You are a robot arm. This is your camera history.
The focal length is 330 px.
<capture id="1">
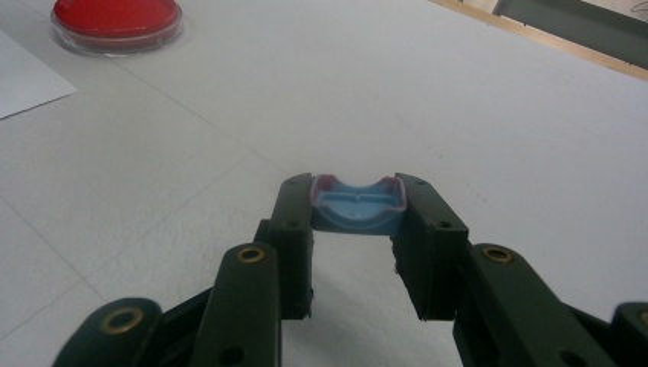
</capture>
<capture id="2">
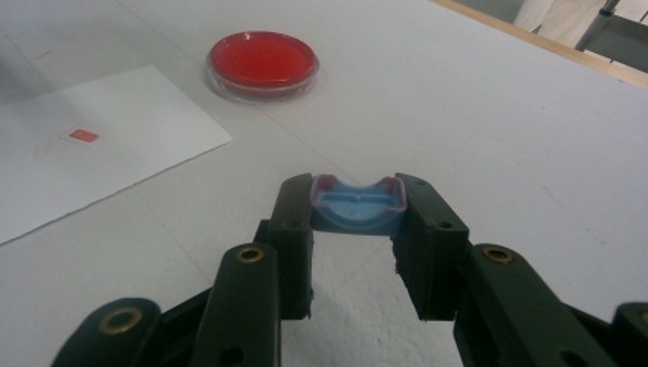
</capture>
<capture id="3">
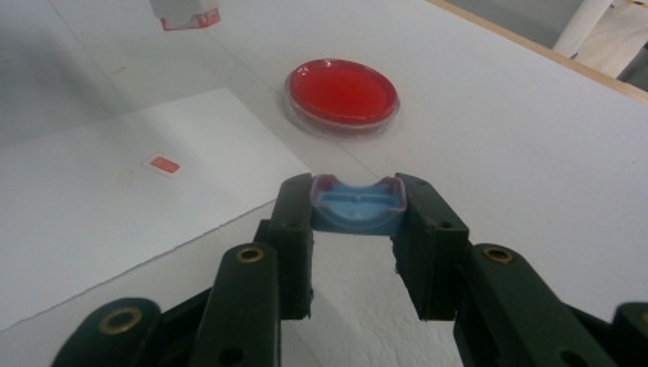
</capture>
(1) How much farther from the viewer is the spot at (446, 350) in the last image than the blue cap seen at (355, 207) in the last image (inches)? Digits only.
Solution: 2.1
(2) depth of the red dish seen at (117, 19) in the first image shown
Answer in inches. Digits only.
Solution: 8.6
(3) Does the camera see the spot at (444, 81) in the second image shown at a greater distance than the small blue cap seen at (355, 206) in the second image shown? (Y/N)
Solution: Y.
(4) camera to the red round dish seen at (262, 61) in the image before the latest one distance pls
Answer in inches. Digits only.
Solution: 9.3
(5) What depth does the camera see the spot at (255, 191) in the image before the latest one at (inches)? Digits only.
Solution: 6.9
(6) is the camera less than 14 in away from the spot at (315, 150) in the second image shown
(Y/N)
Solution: Y.
